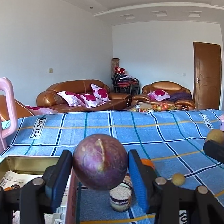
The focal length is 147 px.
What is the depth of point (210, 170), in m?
0.235
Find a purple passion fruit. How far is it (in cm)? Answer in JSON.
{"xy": [100, 164], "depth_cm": 9.8}
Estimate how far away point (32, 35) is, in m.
2.199
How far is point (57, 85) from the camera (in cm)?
266.9
